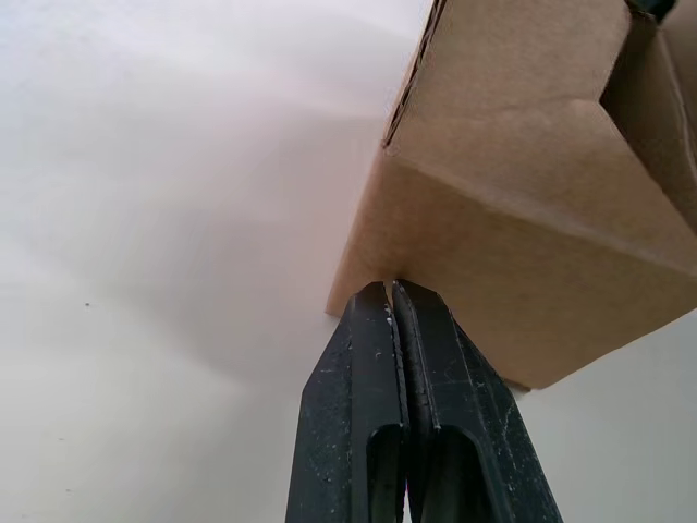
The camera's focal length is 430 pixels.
<question>The box at pixel (x=535, y=206) and the spot at (x=572, y=369): which one is nearer to the camera?</question>
<answer>the box at pixel (x=535, y=206)</answer>
